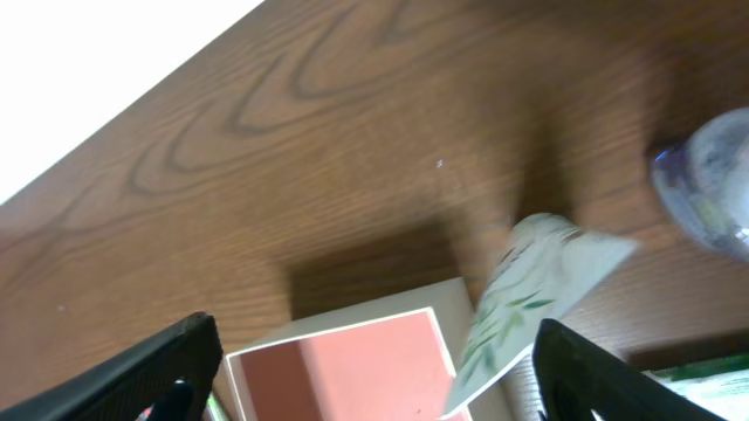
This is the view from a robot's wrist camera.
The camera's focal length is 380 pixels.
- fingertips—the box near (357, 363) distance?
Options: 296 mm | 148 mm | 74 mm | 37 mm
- 296 mm
